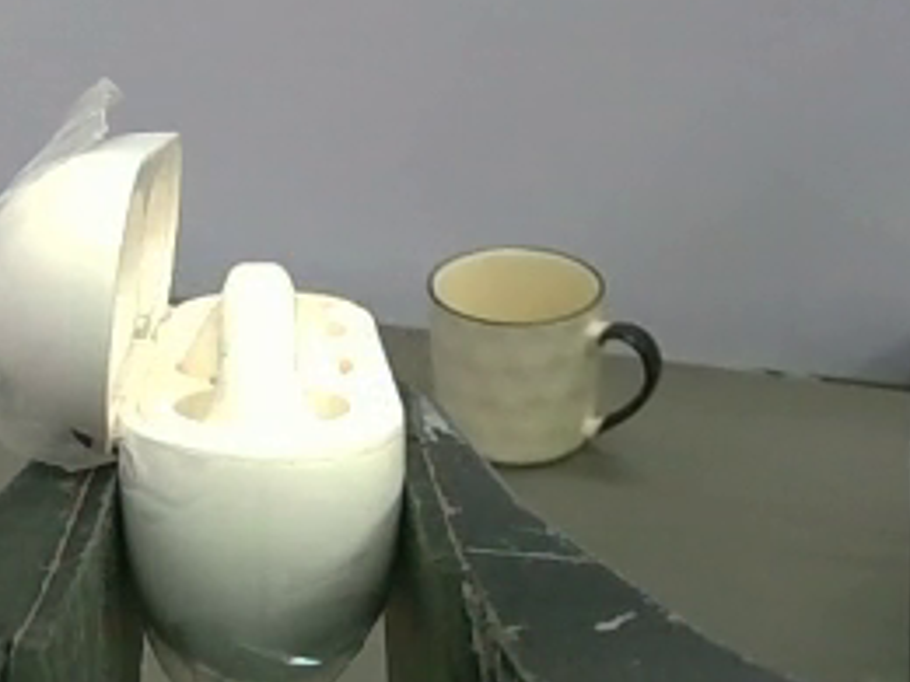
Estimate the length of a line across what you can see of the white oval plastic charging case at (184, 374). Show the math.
True span: about 4.8 cm
Endpoints: (29, 172), (372, 619)
Span in pixels = sqrt((372 - 29)^2 + (619 - 172)^2) = 563 px
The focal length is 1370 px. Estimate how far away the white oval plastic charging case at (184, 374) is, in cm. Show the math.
Depth = focal length * true span / span in pixels = 1370 * 4.8 / 563 = 11.7 cm
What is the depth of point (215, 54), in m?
0.915
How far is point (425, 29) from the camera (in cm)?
84.9
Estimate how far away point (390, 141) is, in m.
0.888
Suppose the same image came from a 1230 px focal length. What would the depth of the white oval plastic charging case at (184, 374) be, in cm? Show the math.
Depth = focal length * true span / span in pixels = 1230 * 4.8 / 563 = 10.5 cm
